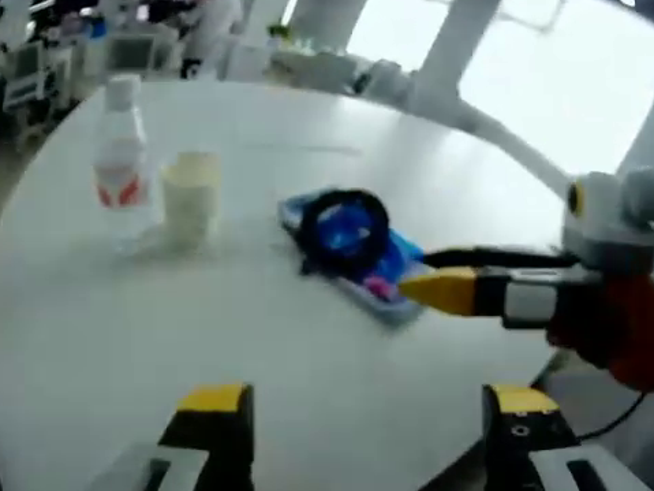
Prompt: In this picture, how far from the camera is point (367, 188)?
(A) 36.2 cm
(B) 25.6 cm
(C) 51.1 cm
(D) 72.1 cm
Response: C

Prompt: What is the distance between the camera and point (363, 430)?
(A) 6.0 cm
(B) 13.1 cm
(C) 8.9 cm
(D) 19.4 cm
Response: D

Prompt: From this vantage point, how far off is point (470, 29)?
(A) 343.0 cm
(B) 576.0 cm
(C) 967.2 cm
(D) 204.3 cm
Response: D

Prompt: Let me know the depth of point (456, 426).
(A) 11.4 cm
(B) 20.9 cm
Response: B

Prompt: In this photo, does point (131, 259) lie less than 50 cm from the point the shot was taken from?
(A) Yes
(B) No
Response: A

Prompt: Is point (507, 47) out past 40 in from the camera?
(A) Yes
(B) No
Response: A

